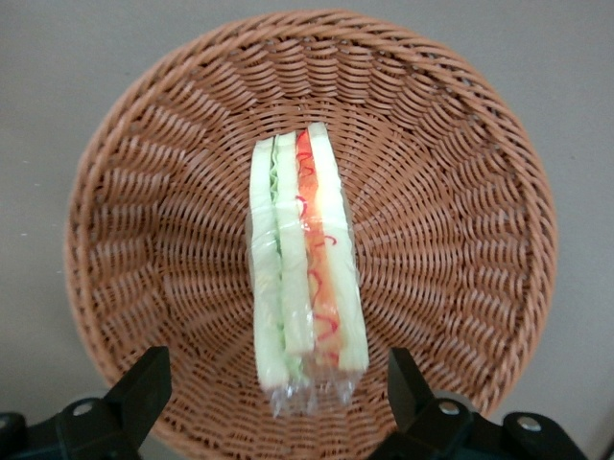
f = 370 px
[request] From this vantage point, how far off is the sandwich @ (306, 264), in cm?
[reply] Close to 16.7cm.
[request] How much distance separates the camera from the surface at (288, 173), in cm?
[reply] That's 18.6cm.
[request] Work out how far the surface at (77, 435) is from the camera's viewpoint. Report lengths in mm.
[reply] The camera is 94mm from the surface at (77, 435).
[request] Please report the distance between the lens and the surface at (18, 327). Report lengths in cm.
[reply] About 28.3cm.
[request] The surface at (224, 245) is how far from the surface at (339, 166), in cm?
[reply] That's roughly 9.7cm.
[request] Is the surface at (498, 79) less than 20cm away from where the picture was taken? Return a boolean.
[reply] false
